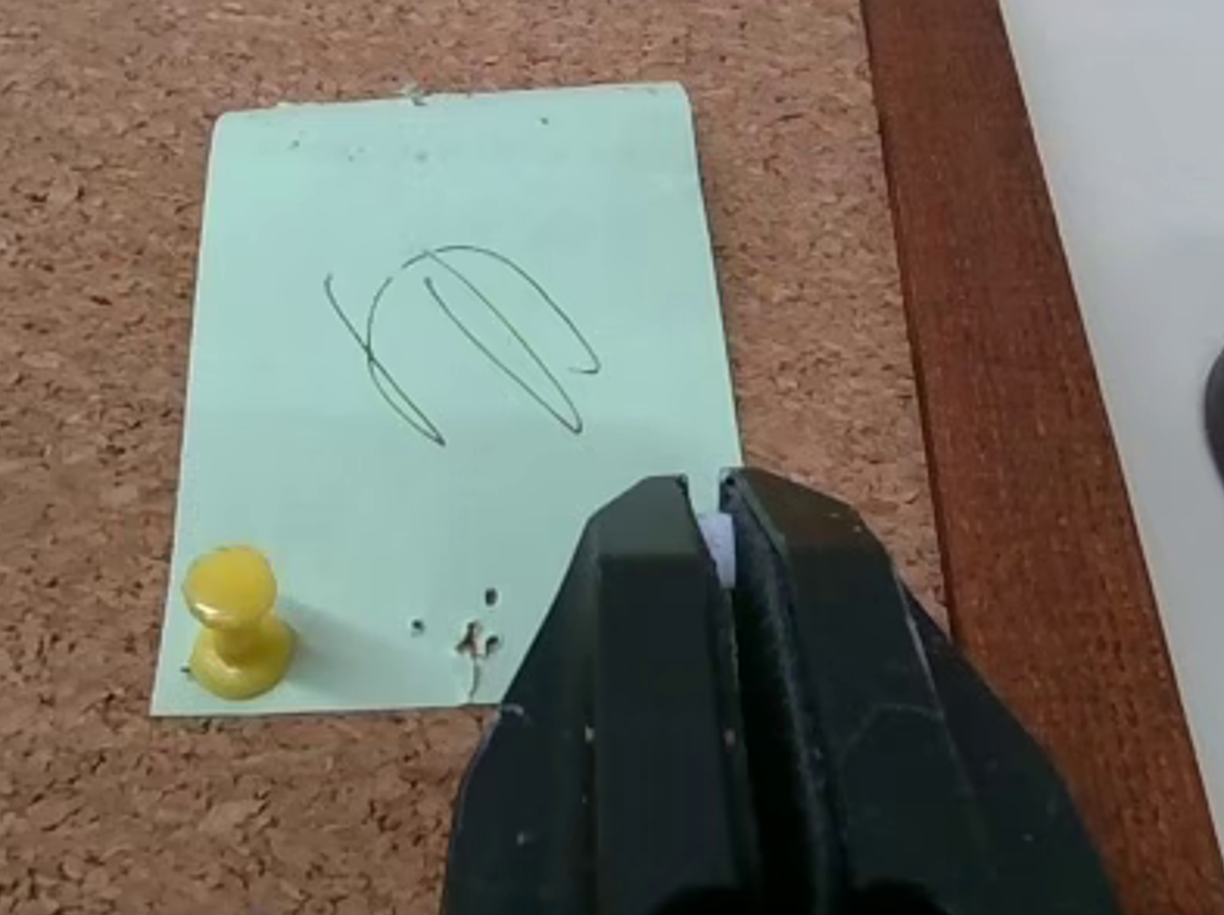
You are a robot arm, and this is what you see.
Question: How much is the width of the green note in cm?
Answer: 4.9cm

Question: Work out how far the yellow pushpin is from the camera's viewpoint. Use cm.
Answer: 9.4cm

